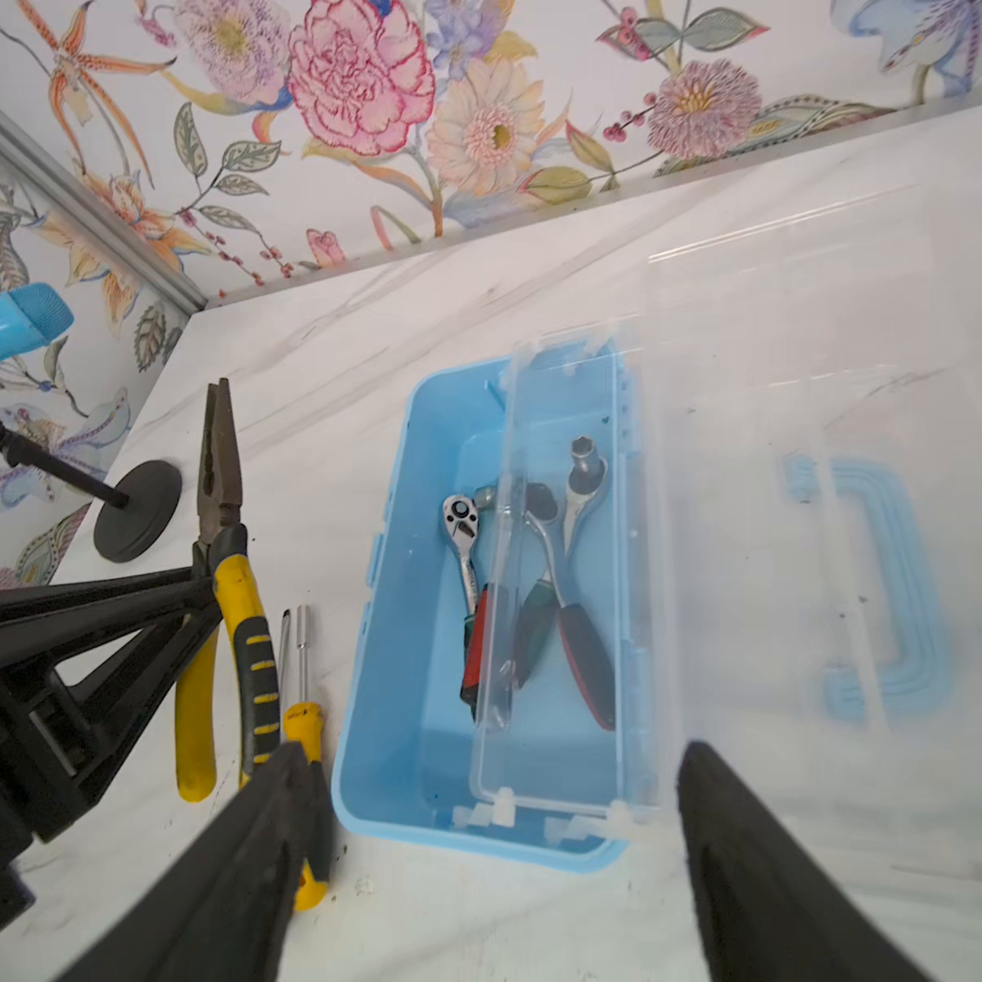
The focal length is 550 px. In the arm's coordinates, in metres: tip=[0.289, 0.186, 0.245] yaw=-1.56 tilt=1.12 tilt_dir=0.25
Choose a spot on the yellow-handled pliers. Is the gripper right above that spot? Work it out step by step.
Yellow-handled pliers: at (223, 537)
Spot straight below the gripper: (689, 831)
Offset right in the image ≈ -0.136 m
Offset up in the image ≈ 0.092 m
Image right, in the arm's axes = (cos(yaw), sin(yaw)) = (cos(-1.56), sin(-1.56)) = (0.011, -1.000)
Image up, in the arm's axes = (-sin(yaw), cos(yaw)) = (1.000, 0.011)
Move = offset right × image right + offset up × image up = -0.136 × (0.011, -1.000) + 0.092 × (1.000, 0.011) = (0.091, 0.137) m
Target = tip + move = (0.289, 0.186) + (0.091, 0.137) = (0.380, 0.323) m
Length of the move = √(0.091² + 0.137²) = 0.164 m
Lined up (within 0.02 m)? 0.164 ≥ 0.02, so no
